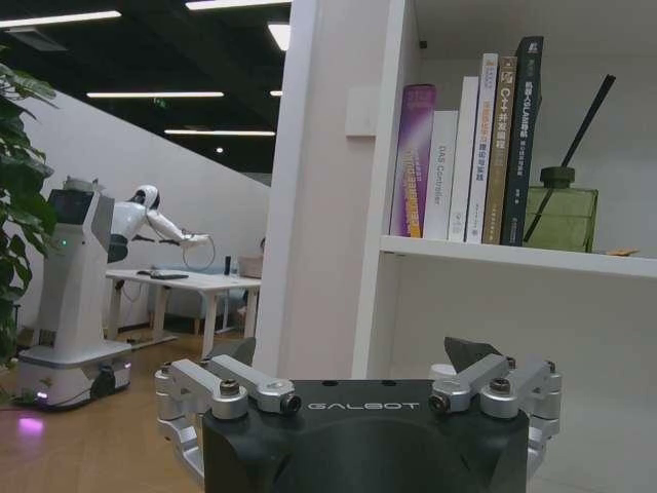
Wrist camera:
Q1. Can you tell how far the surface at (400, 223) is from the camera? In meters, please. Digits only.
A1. 0.52

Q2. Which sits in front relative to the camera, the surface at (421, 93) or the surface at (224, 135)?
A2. surface at (421, 93)

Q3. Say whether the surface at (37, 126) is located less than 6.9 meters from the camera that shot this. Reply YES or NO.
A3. YES

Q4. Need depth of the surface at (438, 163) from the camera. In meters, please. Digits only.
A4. 0.51

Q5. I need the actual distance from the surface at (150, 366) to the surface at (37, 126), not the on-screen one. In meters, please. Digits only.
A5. 2.05

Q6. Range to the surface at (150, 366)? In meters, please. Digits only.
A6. 3.09

